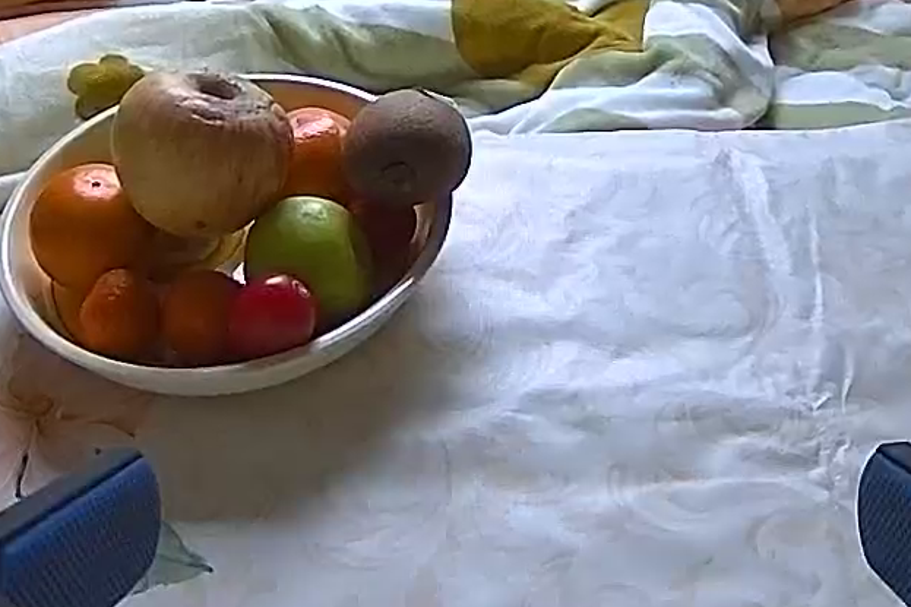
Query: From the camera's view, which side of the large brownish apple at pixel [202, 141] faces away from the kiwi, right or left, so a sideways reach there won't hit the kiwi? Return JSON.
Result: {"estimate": "left"}
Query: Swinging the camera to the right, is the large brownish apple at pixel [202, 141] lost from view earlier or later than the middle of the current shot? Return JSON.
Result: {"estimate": "earlier"}
